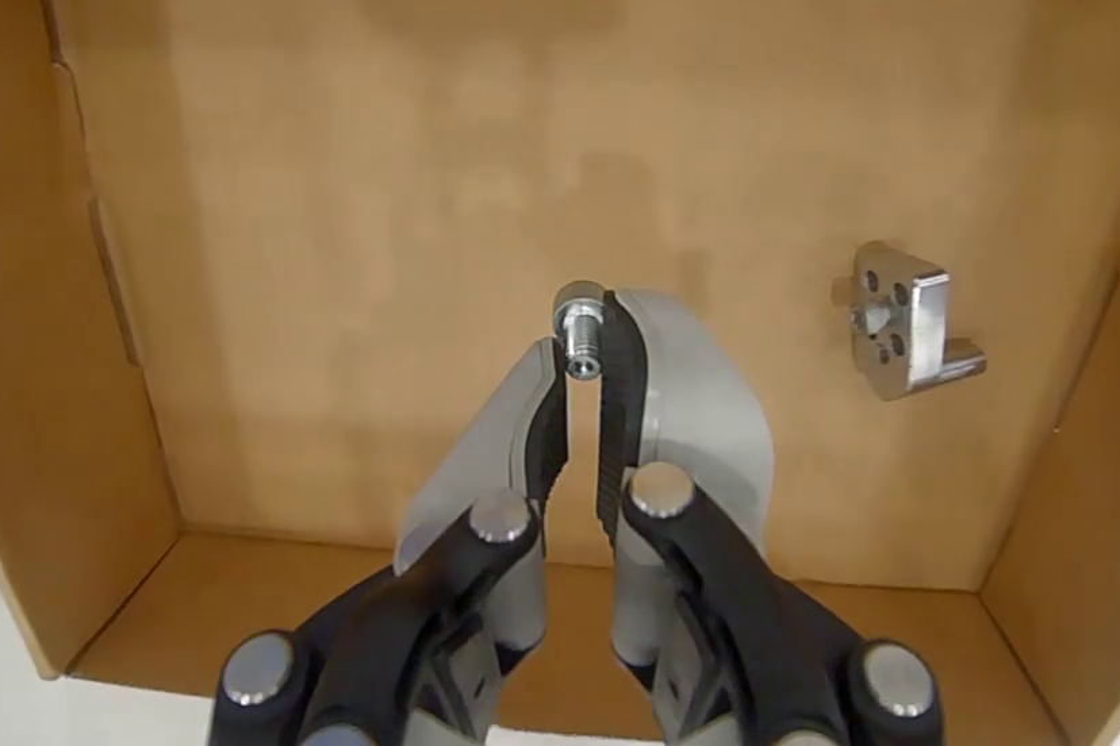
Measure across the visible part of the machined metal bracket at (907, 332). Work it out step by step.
Real size ≈ 4.3 cm
Edge pixels: (867, 244), (932, 387)
Apparent size = √((932 - 867)² + (387 - 244)²) = 157 px
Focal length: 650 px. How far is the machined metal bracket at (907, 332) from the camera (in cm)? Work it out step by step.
Depth = focal length · real size / apparent size = 650 · 4.3 / 157 = 17.8 cm
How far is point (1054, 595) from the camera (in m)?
0.201
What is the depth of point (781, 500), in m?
0.223
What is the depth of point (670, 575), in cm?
8.5
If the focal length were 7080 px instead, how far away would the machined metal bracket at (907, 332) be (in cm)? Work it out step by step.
Depth = focal length · real size / apparent size = 7080 · 4.3 / 157 = 193.9 cm
